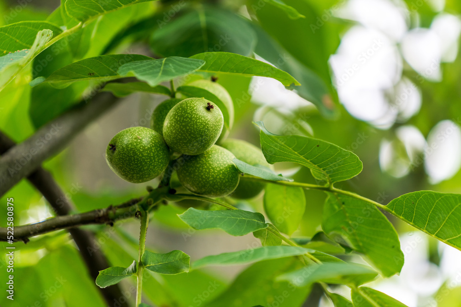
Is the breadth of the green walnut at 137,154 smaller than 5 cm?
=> Yes.
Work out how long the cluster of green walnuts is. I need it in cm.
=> 10.4 cm.
